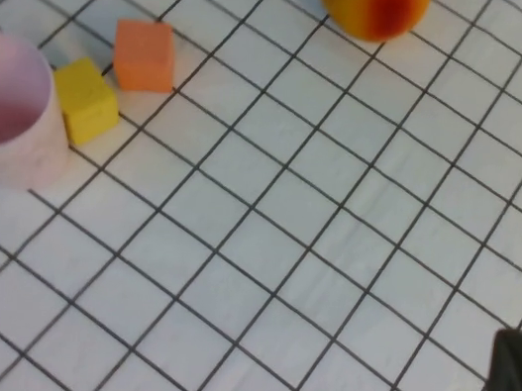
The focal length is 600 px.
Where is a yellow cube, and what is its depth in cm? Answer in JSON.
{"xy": [87, 99], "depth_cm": 39.6}
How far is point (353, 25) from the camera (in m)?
0.46
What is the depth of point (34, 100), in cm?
39.9
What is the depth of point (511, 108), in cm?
47.8
